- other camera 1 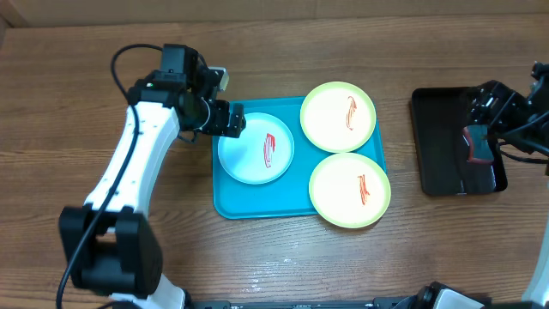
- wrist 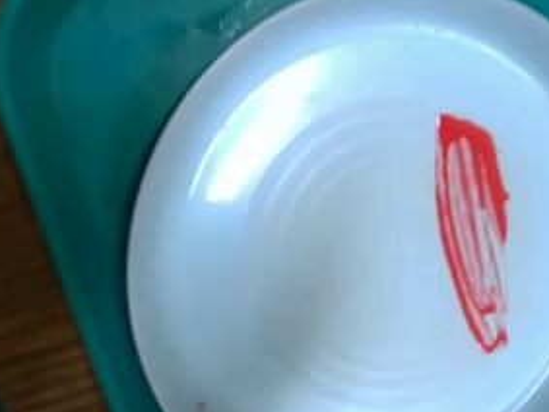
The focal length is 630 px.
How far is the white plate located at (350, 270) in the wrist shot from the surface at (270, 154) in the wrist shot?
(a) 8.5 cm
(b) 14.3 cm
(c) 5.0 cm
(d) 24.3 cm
(c)

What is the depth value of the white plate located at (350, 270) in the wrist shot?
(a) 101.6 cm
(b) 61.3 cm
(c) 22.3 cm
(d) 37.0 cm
(c)

